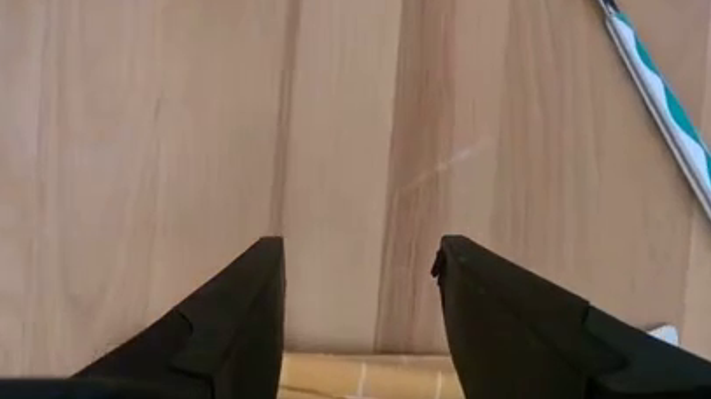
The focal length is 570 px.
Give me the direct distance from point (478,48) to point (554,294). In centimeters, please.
About 17.9 centimetres

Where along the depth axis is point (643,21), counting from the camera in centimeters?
About 25.8 centimetres

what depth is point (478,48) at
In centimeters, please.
About 24.3 centimetres

